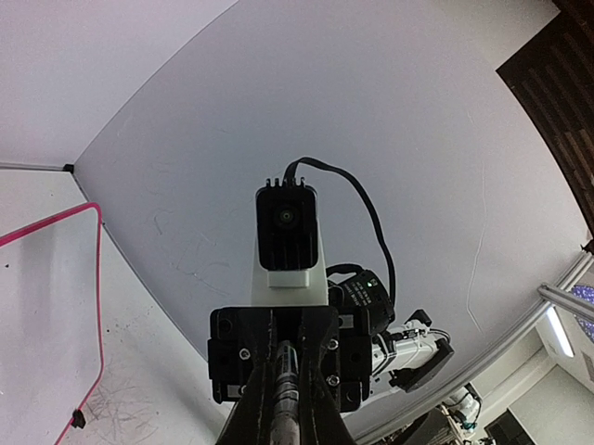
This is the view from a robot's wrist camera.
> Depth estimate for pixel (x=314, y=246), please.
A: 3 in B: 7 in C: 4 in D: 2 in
B
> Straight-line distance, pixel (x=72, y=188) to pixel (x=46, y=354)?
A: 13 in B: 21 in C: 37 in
B
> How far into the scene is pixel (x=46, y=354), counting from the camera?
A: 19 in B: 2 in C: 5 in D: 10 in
D
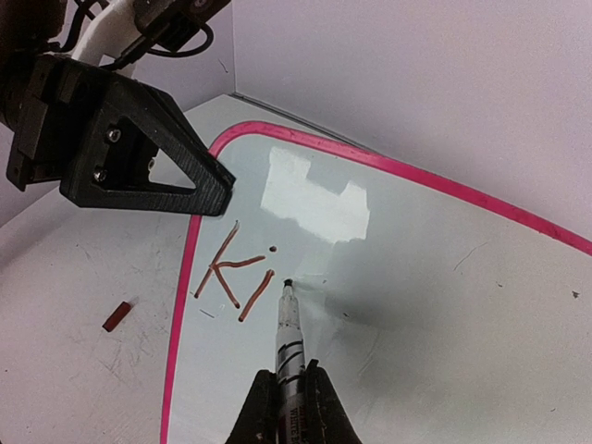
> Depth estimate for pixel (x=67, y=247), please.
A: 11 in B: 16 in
B
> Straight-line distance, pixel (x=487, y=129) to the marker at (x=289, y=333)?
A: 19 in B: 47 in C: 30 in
A
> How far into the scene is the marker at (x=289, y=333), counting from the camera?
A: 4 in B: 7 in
A
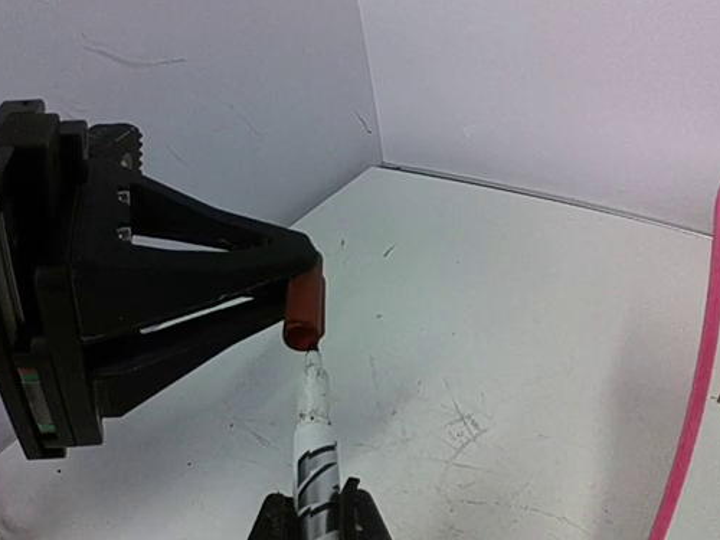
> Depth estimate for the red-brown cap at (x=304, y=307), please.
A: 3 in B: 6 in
B
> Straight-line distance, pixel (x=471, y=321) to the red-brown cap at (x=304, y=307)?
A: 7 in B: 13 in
B
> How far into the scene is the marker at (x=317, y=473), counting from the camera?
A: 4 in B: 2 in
A
